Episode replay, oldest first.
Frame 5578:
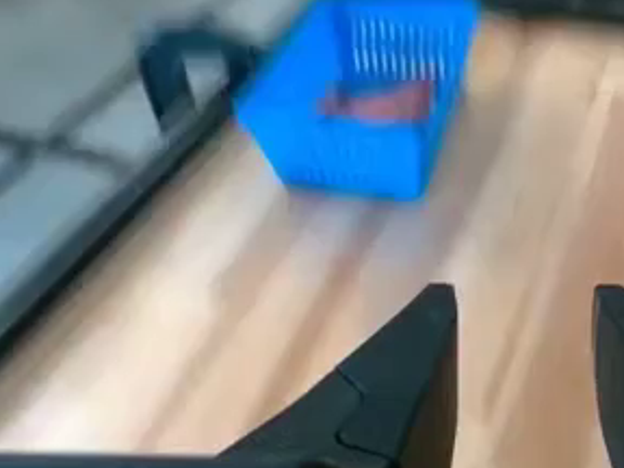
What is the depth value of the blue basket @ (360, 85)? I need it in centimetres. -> 50.5 cm
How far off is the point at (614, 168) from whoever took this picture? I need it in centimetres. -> 39.9 cm
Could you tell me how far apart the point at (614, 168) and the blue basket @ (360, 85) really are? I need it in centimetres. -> 19.3 cm
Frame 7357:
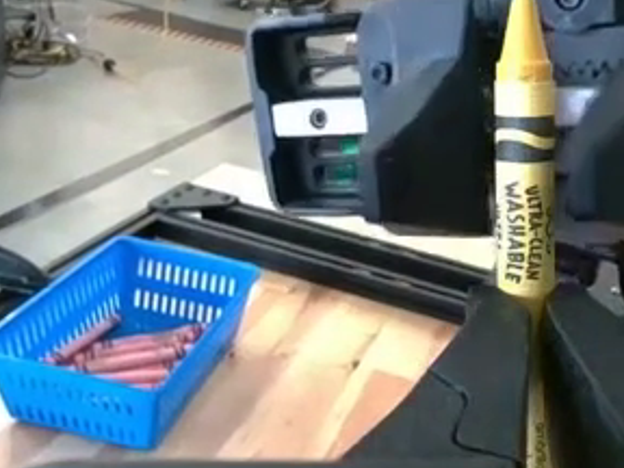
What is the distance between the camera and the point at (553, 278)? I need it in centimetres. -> 9.4 cm
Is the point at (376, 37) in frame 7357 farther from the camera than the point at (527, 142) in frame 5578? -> No
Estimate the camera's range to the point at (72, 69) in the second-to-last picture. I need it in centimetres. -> 242.9 cm
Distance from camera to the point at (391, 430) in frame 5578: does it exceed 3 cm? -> Yes
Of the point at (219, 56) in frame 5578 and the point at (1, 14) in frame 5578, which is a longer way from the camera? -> The point at (1, 14) in frame 5578
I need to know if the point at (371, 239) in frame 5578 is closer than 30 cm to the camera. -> No
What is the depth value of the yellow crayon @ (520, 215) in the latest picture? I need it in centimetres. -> 9.1 cm
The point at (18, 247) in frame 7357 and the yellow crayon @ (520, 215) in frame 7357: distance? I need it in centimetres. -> 242.3 cm
